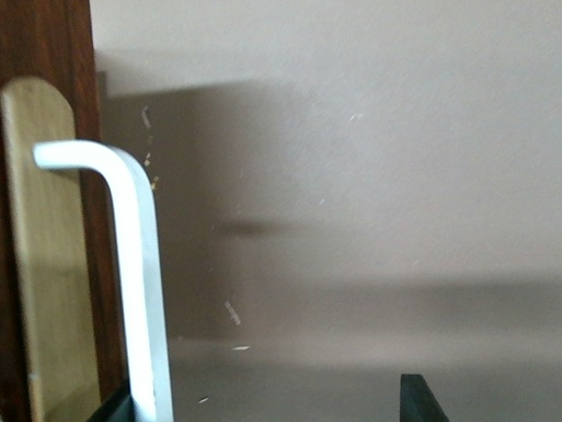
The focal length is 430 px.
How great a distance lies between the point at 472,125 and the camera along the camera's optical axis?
0.798ft

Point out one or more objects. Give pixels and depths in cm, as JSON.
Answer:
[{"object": "handle", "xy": [146, 286], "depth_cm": 12.6}]

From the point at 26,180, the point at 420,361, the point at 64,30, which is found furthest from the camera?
the point at 420,361

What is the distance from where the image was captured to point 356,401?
0.265 metres

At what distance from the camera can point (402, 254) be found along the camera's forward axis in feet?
0.838

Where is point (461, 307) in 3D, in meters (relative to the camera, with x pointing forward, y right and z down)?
(0.249, 0.109, 0.058)

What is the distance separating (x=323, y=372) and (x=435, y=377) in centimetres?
7.0

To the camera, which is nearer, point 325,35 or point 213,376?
point 325,35

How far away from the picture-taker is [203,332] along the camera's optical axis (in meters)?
0.285

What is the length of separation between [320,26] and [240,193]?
11.3 cm

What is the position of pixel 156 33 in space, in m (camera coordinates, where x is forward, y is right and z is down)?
(0.283, -0.081, -0.115)

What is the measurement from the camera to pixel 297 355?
0.272 m

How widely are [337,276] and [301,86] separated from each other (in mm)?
120

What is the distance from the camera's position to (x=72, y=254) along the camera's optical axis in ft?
0.488

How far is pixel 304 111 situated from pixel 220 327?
0.493ft

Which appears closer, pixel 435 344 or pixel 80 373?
pixel 80 373

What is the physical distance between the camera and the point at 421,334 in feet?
0.836

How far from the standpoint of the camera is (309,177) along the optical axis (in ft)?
0.871
